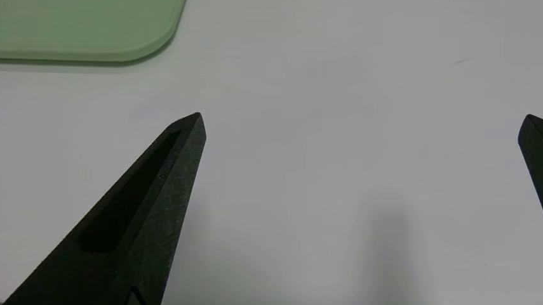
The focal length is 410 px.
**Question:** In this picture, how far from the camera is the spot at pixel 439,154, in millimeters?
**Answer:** 228 millimeters

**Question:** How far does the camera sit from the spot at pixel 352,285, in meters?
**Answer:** 0.190 meters

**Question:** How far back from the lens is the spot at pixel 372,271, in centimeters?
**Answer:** 19.3 centimeters

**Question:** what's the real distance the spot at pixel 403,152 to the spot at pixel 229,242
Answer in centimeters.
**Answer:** 10.8 centimeters

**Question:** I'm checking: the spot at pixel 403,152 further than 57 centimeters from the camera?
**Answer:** No

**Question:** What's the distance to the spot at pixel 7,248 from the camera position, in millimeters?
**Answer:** 211 millimeters

